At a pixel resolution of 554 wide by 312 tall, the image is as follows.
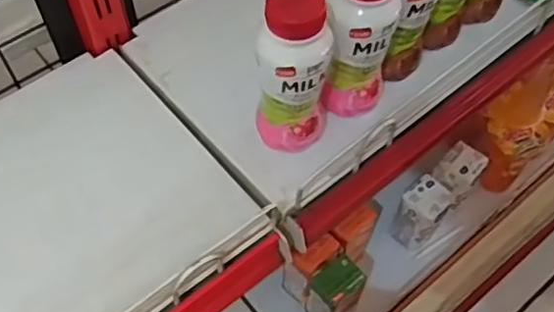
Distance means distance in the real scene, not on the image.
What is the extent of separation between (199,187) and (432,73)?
0.240m

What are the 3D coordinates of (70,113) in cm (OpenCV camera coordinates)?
(-18.0, -3.7, 50.8)

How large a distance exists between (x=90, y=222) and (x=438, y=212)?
0.401 meters

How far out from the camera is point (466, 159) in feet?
2.358

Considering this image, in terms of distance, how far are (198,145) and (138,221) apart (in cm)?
8.0

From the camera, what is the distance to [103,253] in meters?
0.460

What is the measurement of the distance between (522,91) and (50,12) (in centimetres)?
51.9

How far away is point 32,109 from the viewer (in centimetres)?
50.6

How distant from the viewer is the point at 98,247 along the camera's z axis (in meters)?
0.461

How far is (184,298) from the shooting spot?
0.431 metres

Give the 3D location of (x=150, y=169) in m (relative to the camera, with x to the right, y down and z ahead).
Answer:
(-0.106, 0.011, 0.491)

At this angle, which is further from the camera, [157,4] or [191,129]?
[157,4]

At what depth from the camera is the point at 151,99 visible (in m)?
0.516

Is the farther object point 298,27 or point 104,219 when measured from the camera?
point 104,219

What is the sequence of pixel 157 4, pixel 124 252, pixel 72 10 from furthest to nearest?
pixel 157 4
pixel 72 10
pixel 124 252

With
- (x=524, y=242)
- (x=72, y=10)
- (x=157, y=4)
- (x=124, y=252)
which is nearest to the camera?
(x=124, y=252)

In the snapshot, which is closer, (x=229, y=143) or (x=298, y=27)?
(x=298, y=27)

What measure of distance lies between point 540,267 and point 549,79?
33.73 inches

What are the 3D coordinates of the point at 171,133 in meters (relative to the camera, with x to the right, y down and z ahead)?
(-0.091, -0.019, 0.502)

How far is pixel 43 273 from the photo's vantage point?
17.59 inches

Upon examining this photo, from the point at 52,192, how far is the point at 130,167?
0.065 m

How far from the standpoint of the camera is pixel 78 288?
1.471 ft

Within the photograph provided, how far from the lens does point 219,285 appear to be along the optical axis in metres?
0.442
